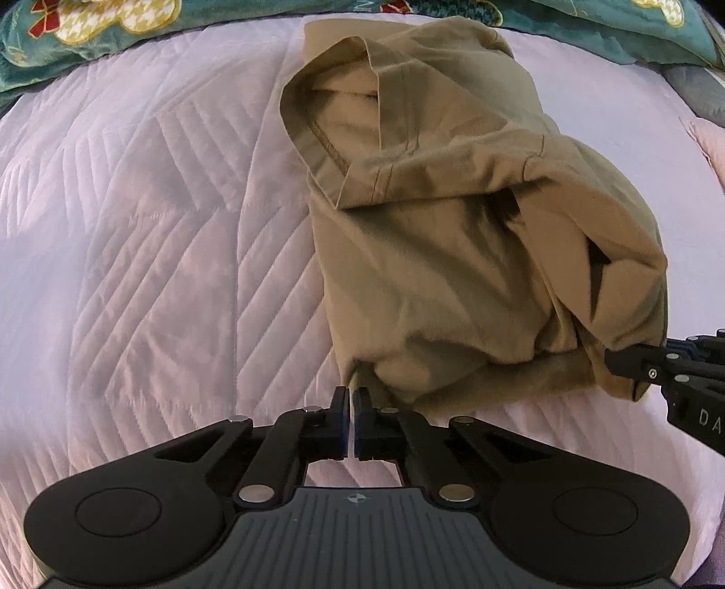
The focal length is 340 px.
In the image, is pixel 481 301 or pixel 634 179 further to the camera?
pixel 634 179

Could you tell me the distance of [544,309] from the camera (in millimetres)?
153

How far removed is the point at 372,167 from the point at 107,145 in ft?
0.896

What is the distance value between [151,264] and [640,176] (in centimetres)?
47.6

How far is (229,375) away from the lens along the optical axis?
174 mm

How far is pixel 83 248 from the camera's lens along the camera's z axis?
19.2cm

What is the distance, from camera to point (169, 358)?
0.174 metres

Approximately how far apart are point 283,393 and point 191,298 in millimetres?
81

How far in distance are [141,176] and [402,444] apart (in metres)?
0.269

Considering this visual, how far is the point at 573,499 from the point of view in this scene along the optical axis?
0.051 metres

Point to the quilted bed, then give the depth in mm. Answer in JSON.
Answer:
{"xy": [158, 226], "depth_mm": 200}

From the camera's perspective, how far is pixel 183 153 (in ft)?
0.725

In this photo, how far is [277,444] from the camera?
0.077 m

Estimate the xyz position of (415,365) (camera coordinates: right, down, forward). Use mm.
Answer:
(22, 22, 145)

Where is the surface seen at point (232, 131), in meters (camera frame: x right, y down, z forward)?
(-0.106, -0.147, 0.230)

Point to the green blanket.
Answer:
[91, 41]

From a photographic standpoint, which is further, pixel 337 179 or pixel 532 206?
pixel 337 179

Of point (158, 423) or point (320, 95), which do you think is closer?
point (158, 423)

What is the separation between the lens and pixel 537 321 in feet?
0.503
